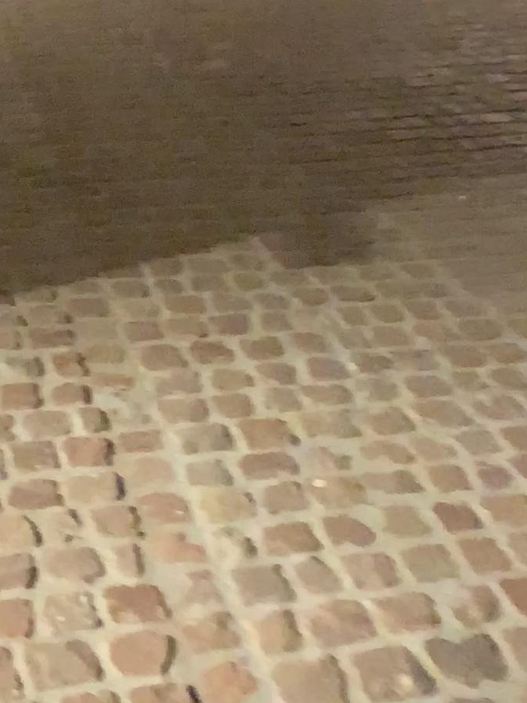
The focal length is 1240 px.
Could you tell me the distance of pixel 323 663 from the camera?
1941 millimetres

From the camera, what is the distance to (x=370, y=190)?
365 cm

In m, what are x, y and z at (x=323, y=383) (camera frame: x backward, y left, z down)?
(-2.66, -0.13, 0.07)

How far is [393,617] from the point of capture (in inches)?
80.6

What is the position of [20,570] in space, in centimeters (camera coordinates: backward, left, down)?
(-206, 40, 36)

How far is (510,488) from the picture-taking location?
2.38 m

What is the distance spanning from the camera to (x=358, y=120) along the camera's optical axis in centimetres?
421

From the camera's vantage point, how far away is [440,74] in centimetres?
476

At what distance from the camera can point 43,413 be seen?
2.47 metres

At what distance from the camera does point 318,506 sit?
2.29 meters

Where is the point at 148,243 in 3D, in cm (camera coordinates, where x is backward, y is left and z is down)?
(-321, 30, -28)

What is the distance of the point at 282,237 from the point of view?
130 inches
